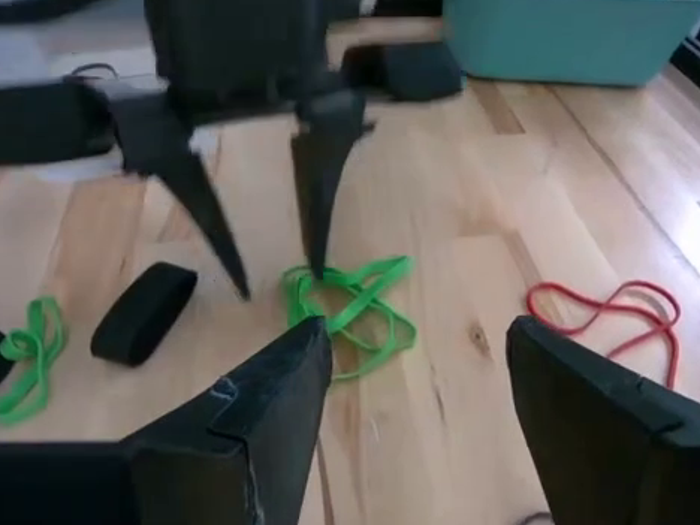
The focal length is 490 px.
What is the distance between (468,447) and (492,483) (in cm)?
1.6

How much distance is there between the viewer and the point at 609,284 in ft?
0.85

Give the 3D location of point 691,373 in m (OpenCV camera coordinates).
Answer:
(0.166, 0.054, 0.225)

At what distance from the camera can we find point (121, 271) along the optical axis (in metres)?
0.26

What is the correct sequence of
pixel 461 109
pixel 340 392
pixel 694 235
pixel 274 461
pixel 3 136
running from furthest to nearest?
pixel 461 109, pixel 694 235, pixel 340 392, pixel 3 136, pixel 274 461

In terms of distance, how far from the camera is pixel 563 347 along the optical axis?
86 mm

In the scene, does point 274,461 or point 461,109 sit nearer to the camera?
point 274,461

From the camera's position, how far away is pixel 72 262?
265mm

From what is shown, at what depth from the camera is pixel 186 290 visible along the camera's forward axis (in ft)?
0.80

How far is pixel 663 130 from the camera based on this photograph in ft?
1.17

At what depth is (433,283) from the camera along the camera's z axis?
259 mm

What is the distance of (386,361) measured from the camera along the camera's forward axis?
229 mm

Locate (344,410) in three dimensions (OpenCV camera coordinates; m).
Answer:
(-0.002, 0.064, 0.213)

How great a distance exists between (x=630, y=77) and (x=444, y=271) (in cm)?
26.7

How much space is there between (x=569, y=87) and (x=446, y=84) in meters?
0.25

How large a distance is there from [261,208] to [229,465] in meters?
0.25

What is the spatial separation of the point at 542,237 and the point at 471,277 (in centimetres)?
5.7

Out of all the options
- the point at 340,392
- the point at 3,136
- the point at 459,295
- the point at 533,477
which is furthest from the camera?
the point at 459,295

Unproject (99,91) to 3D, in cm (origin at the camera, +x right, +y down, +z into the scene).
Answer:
(-9.4, -6.4, 18.8)

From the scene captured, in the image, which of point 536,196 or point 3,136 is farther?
point 536,196

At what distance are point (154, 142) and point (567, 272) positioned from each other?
0.708ft

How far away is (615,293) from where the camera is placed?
0.25m

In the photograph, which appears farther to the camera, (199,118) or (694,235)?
(694,235)
